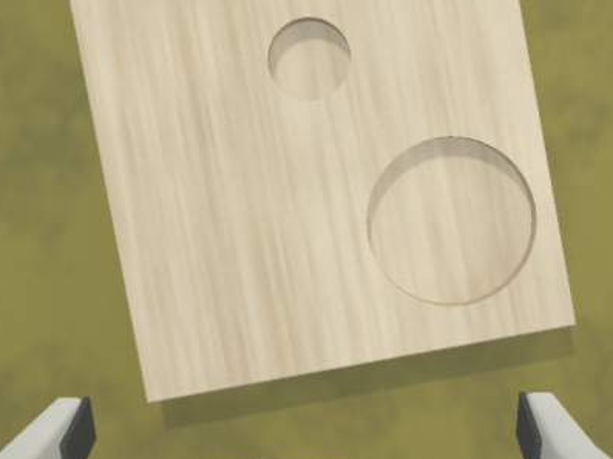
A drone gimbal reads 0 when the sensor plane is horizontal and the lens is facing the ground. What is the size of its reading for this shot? 5 degrees
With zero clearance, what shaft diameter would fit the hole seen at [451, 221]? 5 cm
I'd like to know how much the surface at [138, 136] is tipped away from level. 0 degrees
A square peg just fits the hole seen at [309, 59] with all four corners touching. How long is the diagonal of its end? 2 cm
